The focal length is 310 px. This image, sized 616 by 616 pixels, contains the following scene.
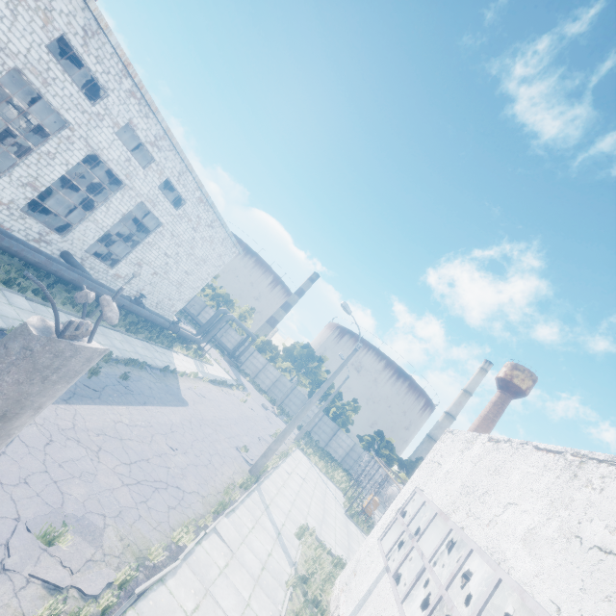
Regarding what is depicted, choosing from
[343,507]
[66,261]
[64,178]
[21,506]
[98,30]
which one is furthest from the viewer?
[64,178]

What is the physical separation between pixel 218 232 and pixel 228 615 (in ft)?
92.2

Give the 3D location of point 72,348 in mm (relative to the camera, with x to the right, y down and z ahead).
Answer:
(-1198, 208, 1568)

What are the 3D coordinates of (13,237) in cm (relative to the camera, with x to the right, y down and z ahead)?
(-1357, -326, 1421)

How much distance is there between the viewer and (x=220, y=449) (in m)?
15.6

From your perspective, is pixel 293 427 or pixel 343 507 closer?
pixel 293 427

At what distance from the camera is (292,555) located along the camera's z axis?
39.6 ft

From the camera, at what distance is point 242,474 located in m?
14.9

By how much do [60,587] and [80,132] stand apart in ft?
64.8

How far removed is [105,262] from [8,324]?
52.7 ft

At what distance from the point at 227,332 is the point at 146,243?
89.7 ft

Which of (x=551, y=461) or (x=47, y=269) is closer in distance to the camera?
(x=551, y=461)

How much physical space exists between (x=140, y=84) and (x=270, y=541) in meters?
23.2

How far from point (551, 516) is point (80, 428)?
11.6 m

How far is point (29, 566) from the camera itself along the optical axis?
5.15 meters

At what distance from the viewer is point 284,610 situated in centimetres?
882

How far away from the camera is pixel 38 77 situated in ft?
45.8

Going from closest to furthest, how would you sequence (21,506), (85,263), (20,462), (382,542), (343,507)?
(21,506)
(20,462)
(382,542)
(85,263)
(343,507)

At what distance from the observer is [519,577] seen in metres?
5.39

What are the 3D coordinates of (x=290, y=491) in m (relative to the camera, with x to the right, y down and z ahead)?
(-1.05, 10.80, 18.14)

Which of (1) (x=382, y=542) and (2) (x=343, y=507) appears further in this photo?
(2) (x=343, y=507)

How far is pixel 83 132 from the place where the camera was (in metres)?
16.6

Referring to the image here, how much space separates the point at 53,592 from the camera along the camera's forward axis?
511cm
